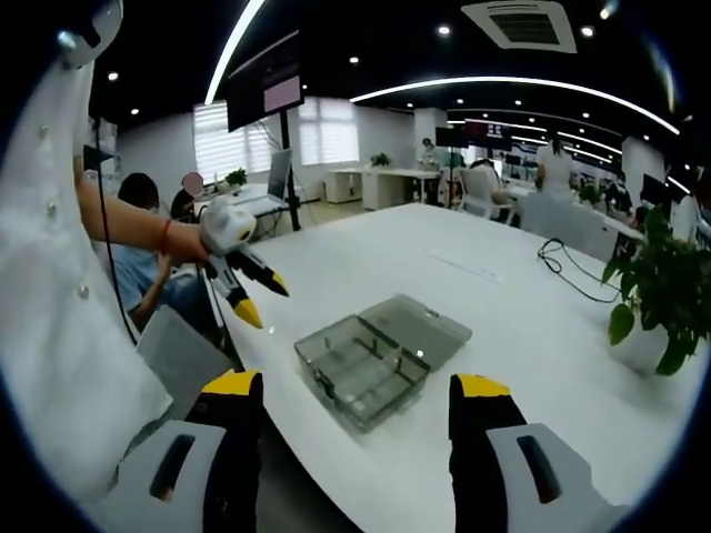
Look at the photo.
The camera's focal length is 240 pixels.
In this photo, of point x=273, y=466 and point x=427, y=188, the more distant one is point x=427, y=188.
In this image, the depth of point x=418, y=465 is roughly 190 mm.
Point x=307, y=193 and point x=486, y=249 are 5000 mm apart.
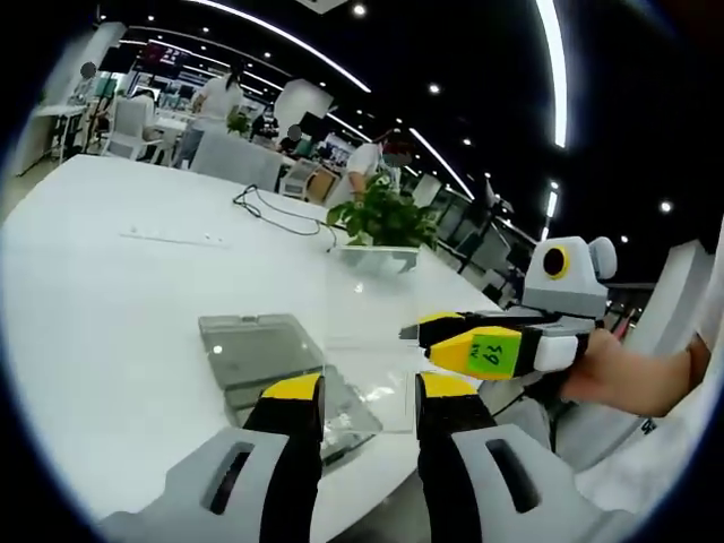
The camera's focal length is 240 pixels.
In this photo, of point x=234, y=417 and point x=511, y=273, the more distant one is point x=511, y=273.
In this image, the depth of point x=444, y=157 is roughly 4822 mm.
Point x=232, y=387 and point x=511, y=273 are 5530 mm apart.
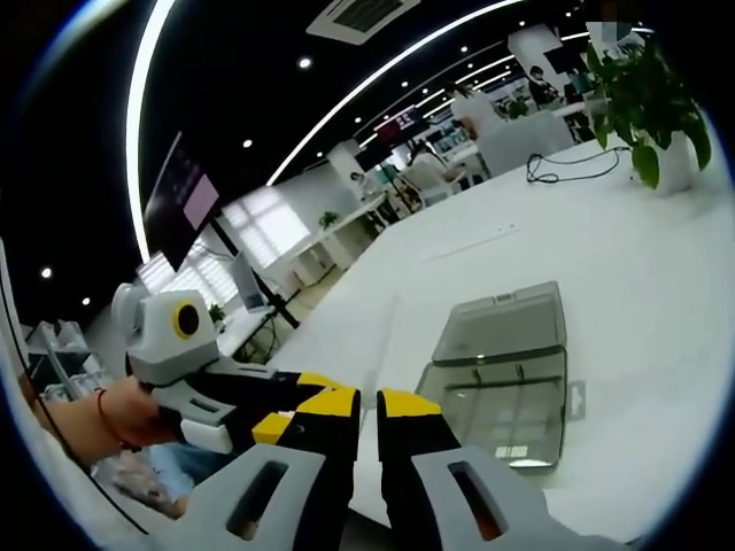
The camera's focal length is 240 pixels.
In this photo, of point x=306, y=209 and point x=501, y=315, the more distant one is point x=306, y=209.
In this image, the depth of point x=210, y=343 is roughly 163 mm.
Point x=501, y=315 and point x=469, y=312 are 52 mm apart.
